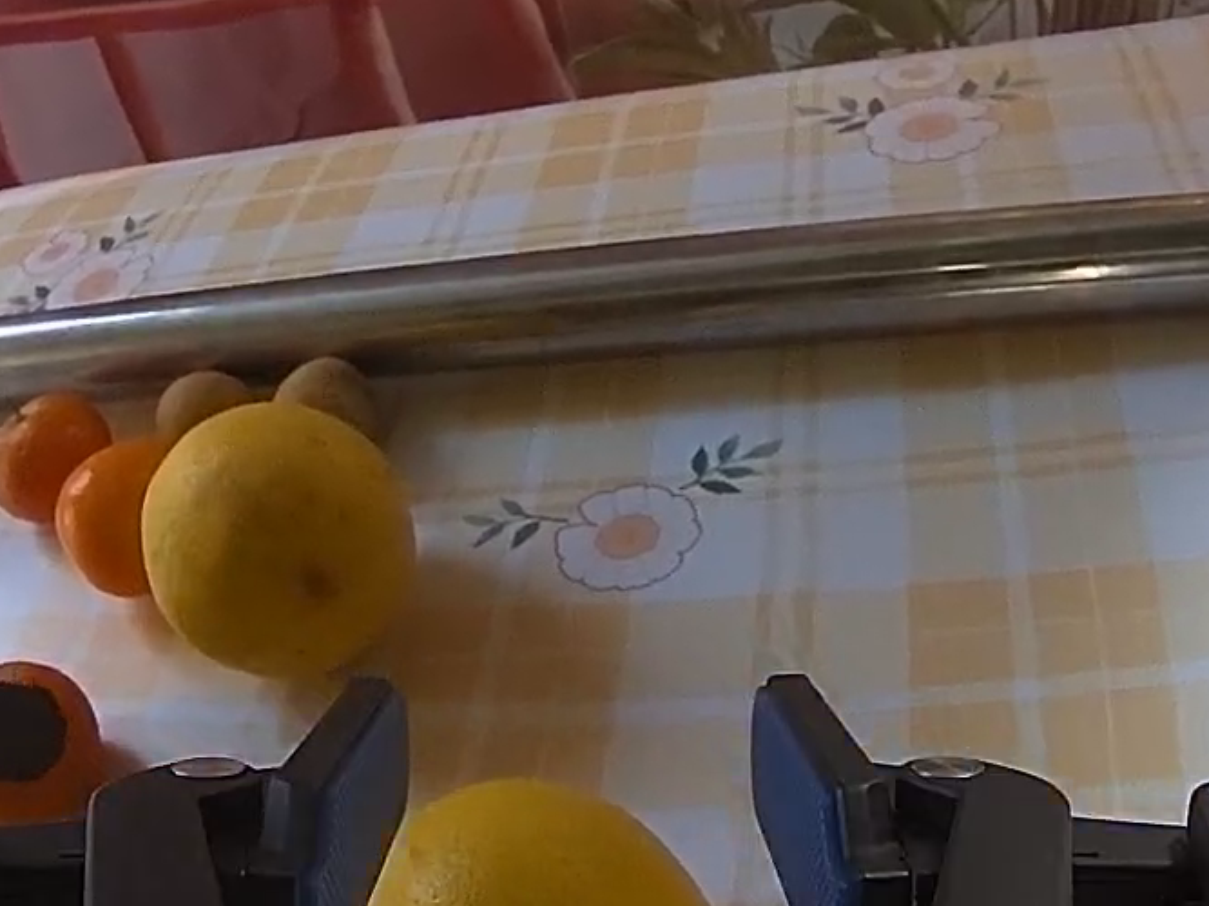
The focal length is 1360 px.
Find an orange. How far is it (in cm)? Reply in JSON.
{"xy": [102, 501], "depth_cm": 28.9}
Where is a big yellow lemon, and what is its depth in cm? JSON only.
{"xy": [274, 526], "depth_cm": 24.6}
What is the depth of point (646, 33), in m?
0.733
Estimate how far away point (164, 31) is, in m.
0.782
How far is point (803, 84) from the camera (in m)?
0.413
